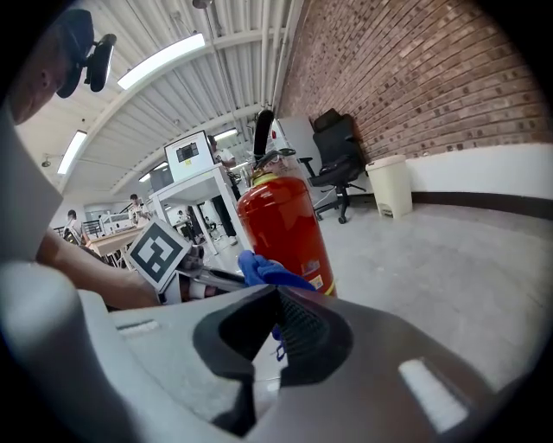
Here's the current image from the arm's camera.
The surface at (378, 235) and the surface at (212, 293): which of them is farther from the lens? the surface at (378, 235)
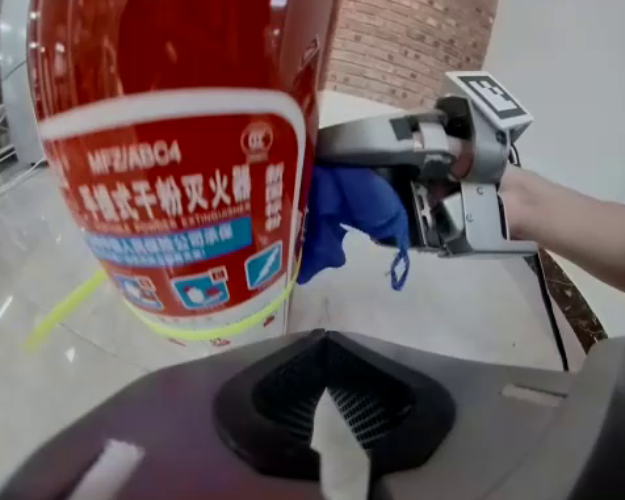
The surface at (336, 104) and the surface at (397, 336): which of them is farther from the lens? the surface at (336, 104)
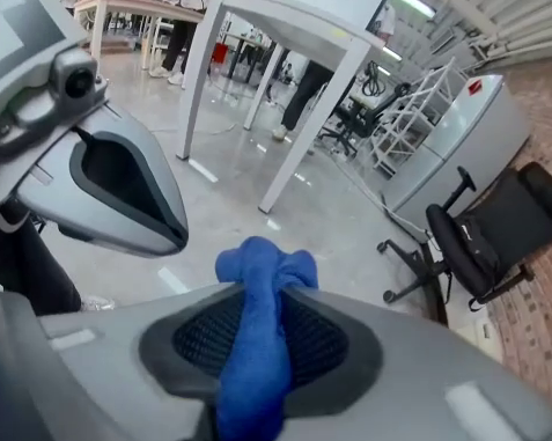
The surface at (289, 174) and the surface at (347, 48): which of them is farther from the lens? the surface at (289, 174)
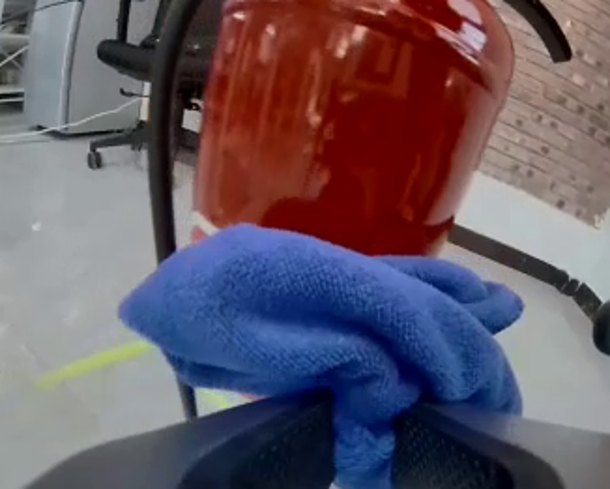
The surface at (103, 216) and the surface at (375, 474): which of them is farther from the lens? the surface at (103, 216)
